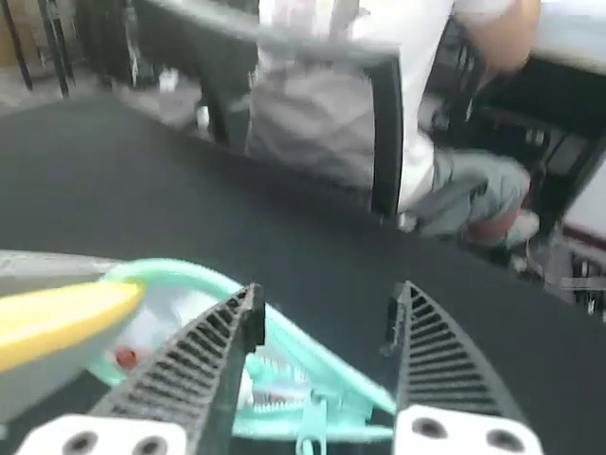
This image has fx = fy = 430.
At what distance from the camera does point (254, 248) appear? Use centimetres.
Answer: 45.3
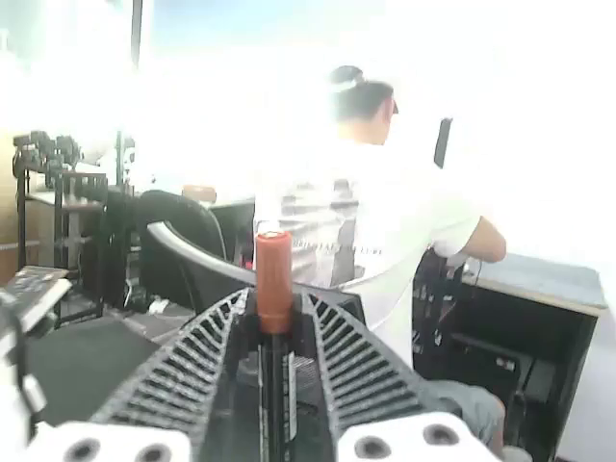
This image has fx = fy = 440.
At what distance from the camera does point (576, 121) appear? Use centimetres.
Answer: 160.9
